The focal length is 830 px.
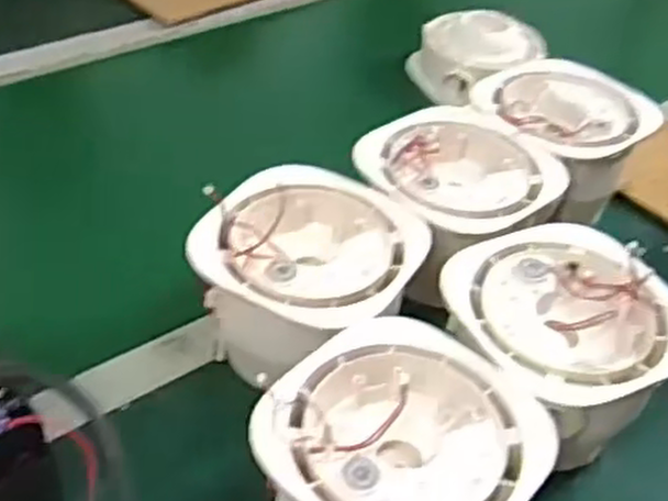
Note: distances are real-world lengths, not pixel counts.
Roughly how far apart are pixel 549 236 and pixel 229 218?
0.216 meters

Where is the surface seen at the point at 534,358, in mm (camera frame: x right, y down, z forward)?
(118, 64, 487)

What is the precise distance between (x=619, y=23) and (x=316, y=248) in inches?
56.46

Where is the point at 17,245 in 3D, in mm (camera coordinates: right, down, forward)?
(-381, -6, 998)

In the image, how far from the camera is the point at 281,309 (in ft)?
1.656

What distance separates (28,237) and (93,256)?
0.265 ft

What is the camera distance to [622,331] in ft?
1.715

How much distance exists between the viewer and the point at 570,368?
0.486 meters

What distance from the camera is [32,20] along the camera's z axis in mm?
1085

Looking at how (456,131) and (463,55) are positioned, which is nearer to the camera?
(456,131)

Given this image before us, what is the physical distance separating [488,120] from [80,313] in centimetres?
58.2

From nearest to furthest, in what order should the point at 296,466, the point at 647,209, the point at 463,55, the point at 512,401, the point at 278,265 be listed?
the point at 296,466, the point at 512,401, the point at 278,265, the point at 647,209, the point at 463,55

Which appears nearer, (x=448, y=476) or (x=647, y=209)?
(x=448, y=476)

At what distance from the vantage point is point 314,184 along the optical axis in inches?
22.92

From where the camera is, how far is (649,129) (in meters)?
0.684

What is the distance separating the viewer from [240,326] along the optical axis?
544mm

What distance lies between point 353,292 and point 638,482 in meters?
0.222

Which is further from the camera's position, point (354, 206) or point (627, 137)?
point (627, 137)

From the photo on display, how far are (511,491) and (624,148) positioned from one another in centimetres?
34.9

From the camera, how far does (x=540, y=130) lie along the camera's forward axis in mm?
695

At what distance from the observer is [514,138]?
0.656 meters

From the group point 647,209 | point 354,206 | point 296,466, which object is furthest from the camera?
point 647,209

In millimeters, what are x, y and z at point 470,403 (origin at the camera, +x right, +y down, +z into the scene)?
(76, 85, 458)
